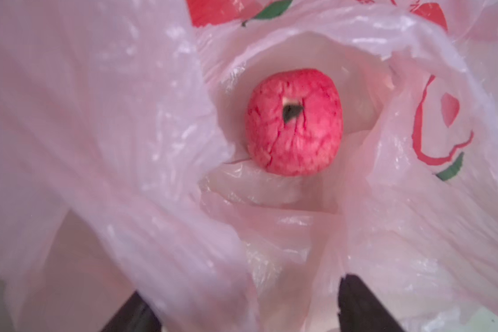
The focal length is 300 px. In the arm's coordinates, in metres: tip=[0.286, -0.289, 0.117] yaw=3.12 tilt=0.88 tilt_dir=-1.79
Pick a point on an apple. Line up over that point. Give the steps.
Apple: at (295, 121)
Spot straight below the gripper: (208, 273)
Error right in the picture: about 0.037 m
Error up in the picture: about 0.075 m
Picture right, in the arm's axes = (cos(yaw), sin(yaw)) = (cos(3.12), sin(3.12)) = (-1.000, 0.022)
Picture up, in the arm's axes = (-sin(yaw), cos(yaw)) = (-0.022, -1.000)
Move = error right * picture right + error up * picture up = 0.037 * (-1.000, 0.022) + 0.075 * (-0.022, -1.000) = (-0.039, -0.074) m
Target = tip + move = (0.286, -0.289) + (-0.039, -0.074) = (0.247, -0.363) m
Distance to move = sqrt((-0.039)^2 + (-0.074)^2) = 0.084 m
Lined up before the move (within 0.02 m)? 0.084 >= 0.02, so no
